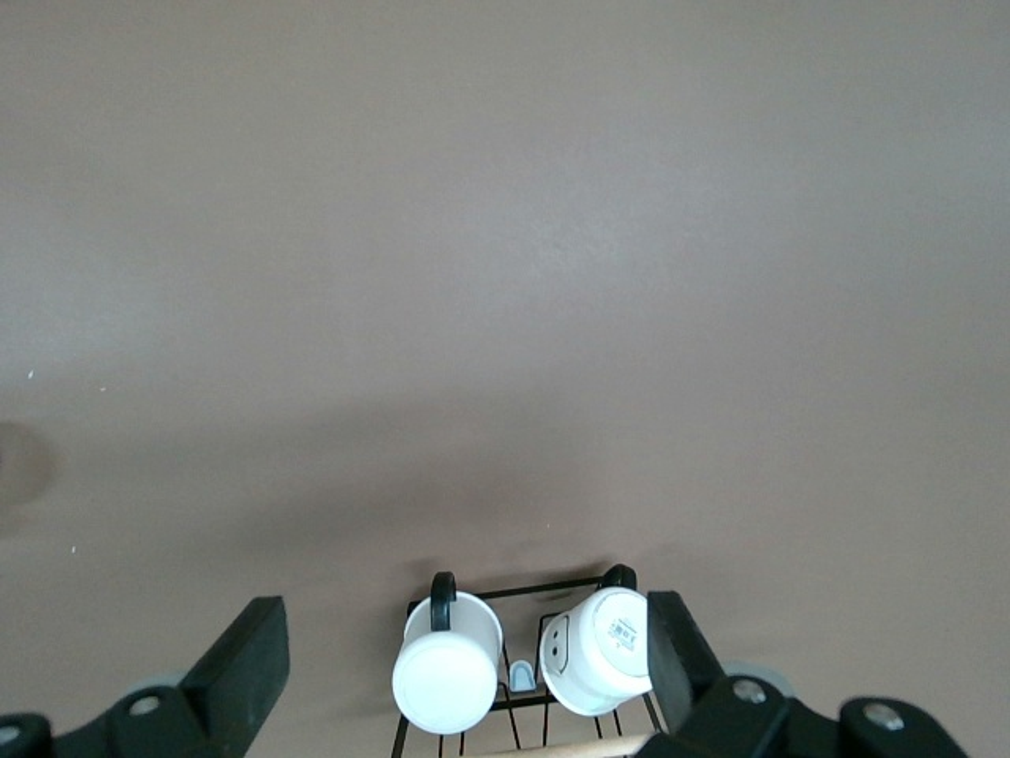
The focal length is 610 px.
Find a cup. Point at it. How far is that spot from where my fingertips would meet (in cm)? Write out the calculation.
Where the fingertips would meet: at (468, 604), depth ≈ 16.4 cm
Cup: at (447, 662), depth ≈ 49.3 cm
Forward = object depth - fingertip depth = 49.3 - 16.4 = 32.9 cm
Right of the fingertips ≈ -3.9 cm
Down from the fingertips ≈ 16.8 cm
Distance = sqrt(forward^2 + right^2 + down^2) = sqrt(32.9^2 + (-3.9)^2 + 16.8^2) = 37.1 cm
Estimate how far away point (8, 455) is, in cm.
61.8
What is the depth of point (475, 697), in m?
0.49
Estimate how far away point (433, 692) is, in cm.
49.3
